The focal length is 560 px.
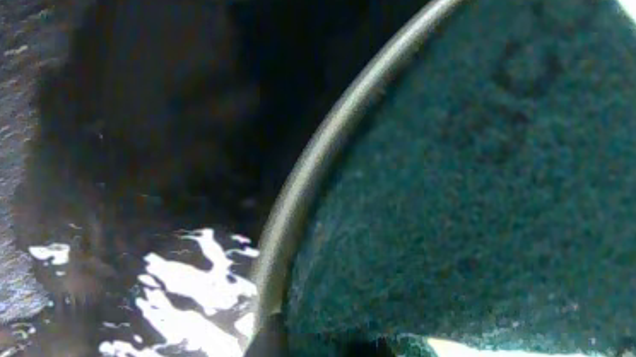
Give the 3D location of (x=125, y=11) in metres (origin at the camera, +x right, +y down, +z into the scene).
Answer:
(-0.033, -0.029, 0.094)

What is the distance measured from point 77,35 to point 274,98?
3.6cm

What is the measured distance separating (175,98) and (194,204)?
2.0 cm

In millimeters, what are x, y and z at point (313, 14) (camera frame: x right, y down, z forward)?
(-1, -28, 95)

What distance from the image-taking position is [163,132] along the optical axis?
10.1 centimetres

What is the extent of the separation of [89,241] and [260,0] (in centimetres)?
5.6

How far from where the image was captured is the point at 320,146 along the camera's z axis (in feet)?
0.33

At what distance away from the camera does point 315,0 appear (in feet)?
0.31

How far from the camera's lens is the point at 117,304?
0.11m

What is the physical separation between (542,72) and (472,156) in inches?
0.77

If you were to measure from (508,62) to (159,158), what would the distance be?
0.07 m

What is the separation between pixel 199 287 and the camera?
11.1cm

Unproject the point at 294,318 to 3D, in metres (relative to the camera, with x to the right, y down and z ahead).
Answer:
(-0.004, 0.022, 0.089)

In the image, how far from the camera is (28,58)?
0.314ft

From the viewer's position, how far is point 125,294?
11.1 centimetres

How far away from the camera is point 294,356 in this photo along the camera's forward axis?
0.08 meters

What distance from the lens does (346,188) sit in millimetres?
97

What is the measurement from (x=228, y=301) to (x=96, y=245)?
28 mm
